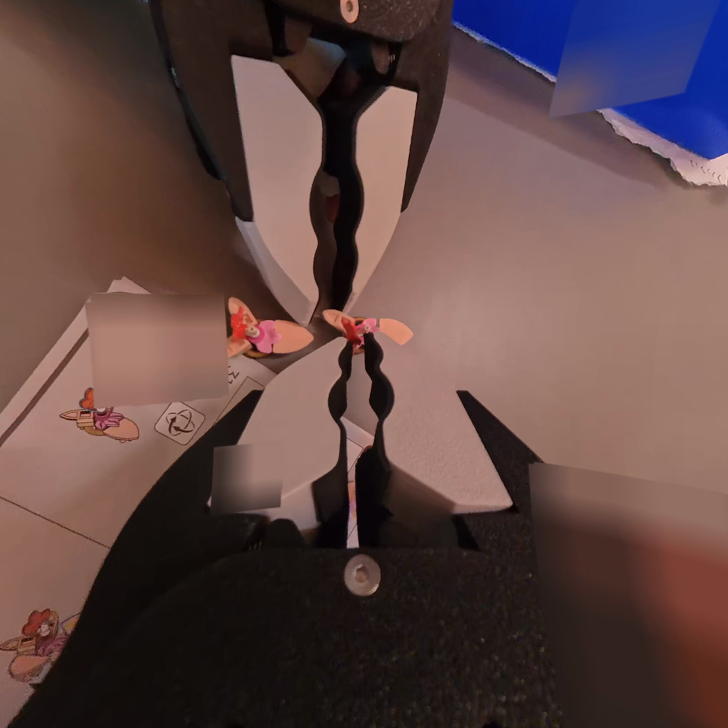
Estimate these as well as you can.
Determine the additional camera distance of the open instruction booklet located at 59,473 over the point at 229,0. No need to be exact. Spell it out.
Answer:
Two inches.
how far apart the blue sheet located at 669,130 and the open instruction booklet located at 59,473
No need to be exact. Spell it out.
Answer:
Seventeen inches.
What is the direct line distance between the point at 229,0 and the point at 455,501? No need to be exact. Spell it out.
Answer:
Five inches.
In the actual world, the point at 64,377 is how far from the point at 591,175? No need to be exact. Spell it out.
Answer:
Thirteen inches.
Camera distance of the blue sheet located at 669,130? No need to be exact. Spell it out.
Answer:
Nine inches.
